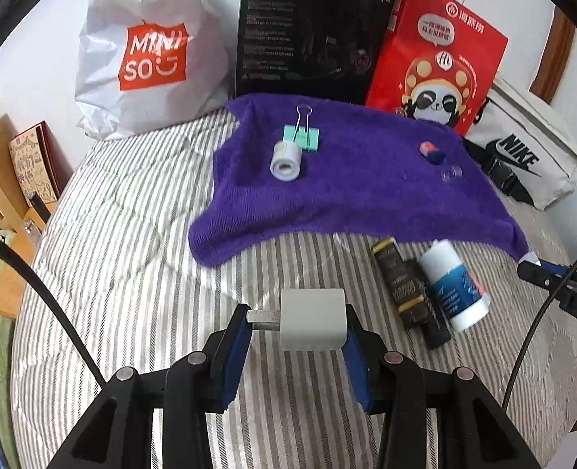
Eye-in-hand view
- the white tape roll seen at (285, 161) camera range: 8.9 inches.
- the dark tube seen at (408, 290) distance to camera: 6.8 inches.
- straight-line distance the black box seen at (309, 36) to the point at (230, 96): 6.0 inches.
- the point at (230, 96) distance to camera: 13.3 inches.
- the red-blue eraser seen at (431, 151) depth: 12.0 inches.
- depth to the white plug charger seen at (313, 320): 3.8 inches.
